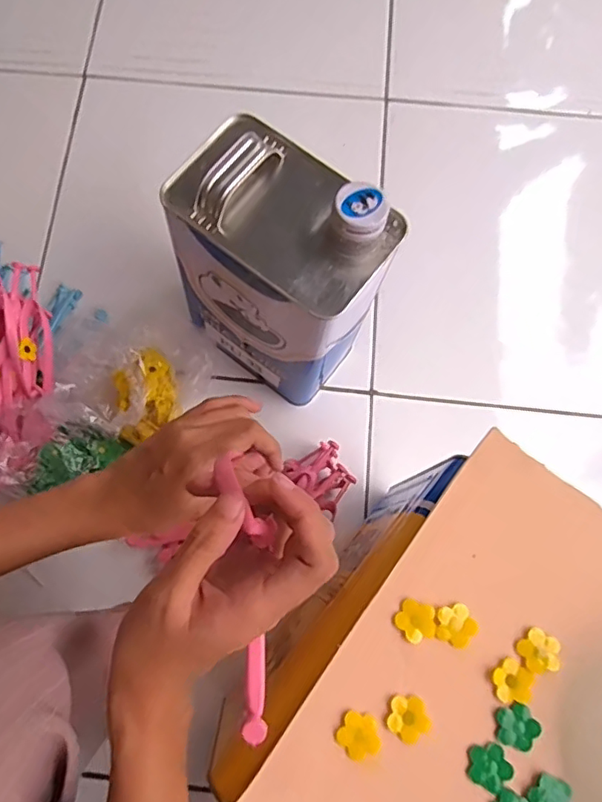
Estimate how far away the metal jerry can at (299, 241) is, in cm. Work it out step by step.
Endpoints: (161, 187), (357, 337)
Real span ≈ 22.9 cm
Span in the image = √((357 - 161)² + (337 - 187)²) = 247 px
Focal length ≈ 570 px
Distance from the camera = focal length · real span / span in the image = 570 · 22.9 / 247 = 52.8 cm
